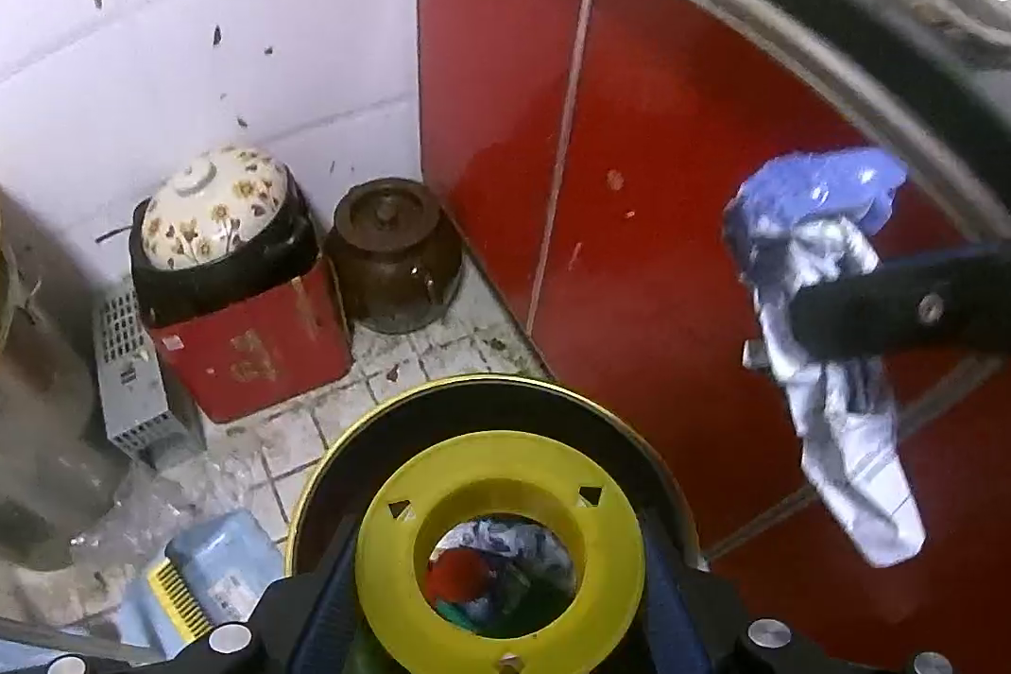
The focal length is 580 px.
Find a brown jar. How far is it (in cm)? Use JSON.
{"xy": [393, 259], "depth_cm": 82.6}
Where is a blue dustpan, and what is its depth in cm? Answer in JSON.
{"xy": [209, 580], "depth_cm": 72.2}
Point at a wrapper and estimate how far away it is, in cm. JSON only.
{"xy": [850, 435], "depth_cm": 11.5}
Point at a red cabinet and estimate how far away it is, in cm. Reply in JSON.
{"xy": [681, 164], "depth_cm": 40.2}
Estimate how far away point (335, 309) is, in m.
0.820
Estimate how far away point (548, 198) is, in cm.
61.8
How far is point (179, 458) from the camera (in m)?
0.835
